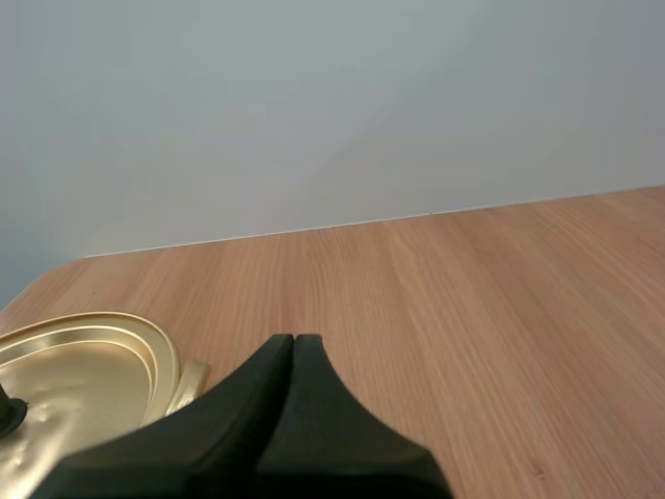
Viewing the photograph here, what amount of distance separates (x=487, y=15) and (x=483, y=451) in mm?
387

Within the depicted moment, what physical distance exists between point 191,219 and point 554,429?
1.375 ft

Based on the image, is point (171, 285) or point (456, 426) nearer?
point (456, 426)

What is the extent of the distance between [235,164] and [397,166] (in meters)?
0.18

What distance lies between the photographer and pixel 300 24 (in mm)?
386

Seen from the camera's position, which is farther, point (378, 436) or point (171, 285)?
point (171, 285)

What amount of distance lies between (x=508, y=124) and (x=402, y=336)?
281 mm

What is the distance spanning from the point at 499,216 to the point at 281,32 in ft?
1.02

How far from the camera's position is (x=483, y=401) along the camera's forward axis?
0.26 meters

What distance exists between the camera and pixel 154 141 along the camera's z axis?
0.43m

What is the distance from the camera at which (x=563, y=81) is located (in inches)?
16.95

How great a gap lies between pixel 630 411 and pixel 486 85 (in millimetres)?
329

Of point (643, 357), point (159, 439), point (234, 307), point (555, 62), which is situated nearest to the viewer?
point (159, 439)

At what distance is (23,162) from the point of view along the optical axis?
43.7cm

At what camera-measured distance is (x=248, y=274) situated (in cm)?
42.8

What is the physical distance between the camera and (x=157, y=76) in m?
0.40

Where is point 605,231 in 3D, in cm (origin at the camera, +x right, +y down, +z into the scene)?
(28.1, -1.8, 42.3)

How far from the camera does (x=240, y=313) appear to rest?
37.3cm

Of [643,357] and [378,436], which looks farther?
[643,357]

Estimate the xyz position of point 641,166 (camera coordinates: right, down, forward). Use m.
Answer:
(0.367, -0.100, 0.487)

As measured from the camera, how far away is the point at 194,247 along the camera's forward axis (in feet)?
1.62

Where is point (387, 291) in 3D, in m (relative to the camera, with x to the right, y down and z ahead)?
(0.044, 0.040, 0.376)

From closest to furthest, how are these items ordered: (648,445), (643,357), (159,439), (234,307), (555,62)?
(159,439)
(648,445)
(643,357)
(234,307)
(555,62)
